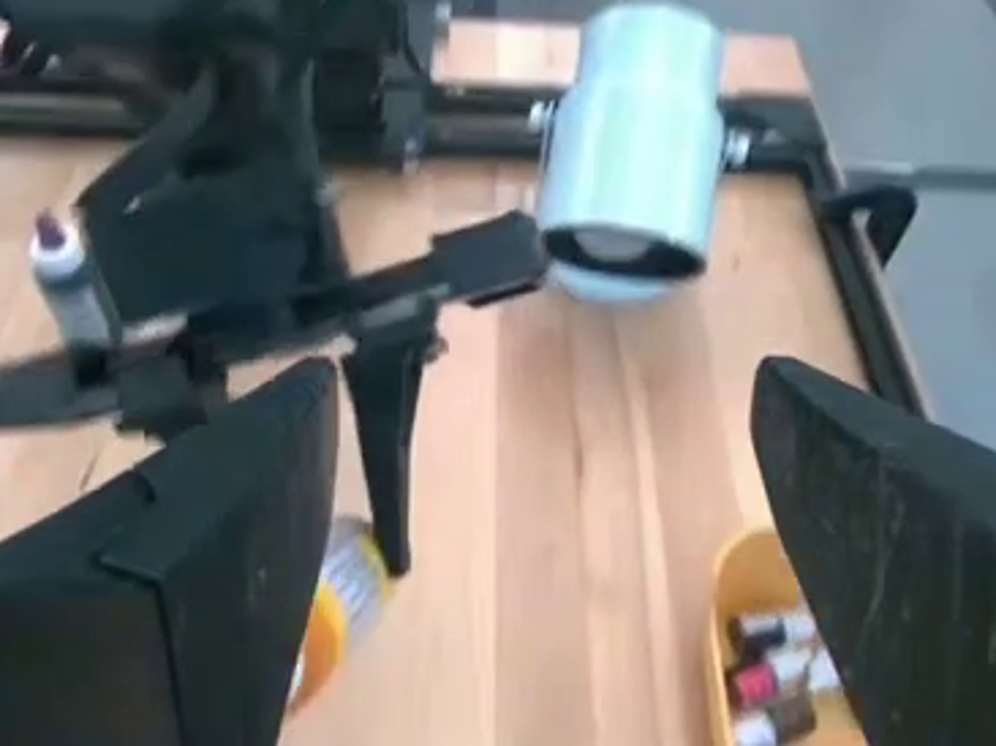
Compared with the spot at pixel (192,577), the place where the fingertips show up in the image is higher.
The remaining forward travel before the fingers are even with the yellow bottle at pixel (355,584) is 0.107 metres.
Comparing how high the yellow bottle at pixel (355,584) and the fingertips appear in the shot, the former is lower.
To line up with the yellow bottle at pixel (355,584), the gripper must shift left.
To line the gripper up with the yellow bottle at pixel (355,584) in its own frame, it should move 0.037 metres to the left and 0.120 metres down.
